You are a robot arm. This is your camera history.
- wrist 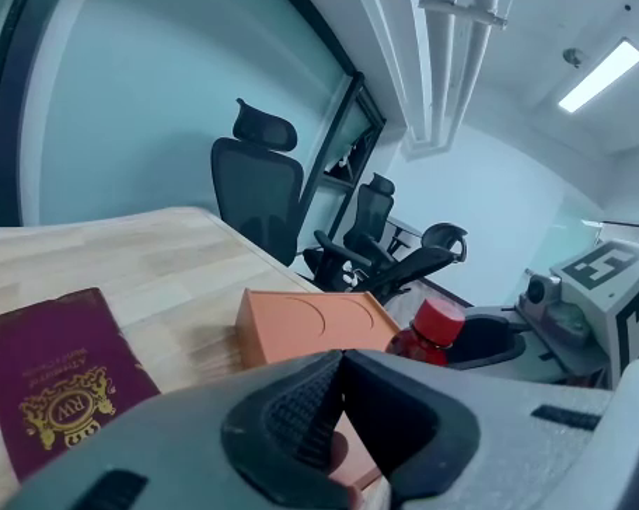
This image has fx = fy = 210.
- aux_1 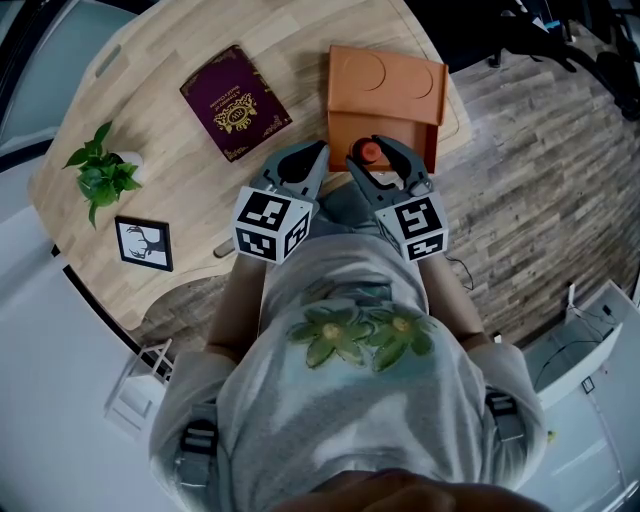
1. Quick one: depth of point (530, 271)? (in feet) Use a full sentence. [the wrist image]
The z-distance from the camera to point (530, 271) is 7 ft.
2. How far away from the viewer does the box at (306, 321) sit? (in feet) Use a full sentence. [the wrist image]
The box at (306, 321) sits 1 ft from the camera.
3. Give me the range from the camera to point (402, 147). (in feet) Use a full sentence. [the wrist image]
Point (402, 147) appears at a camera distance of 8 ft.
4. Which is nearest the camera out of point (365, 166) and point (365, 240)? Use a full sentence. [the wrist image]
Between point (365, 166) and point (365, 240), the one more in the foreground is point (365, 240).
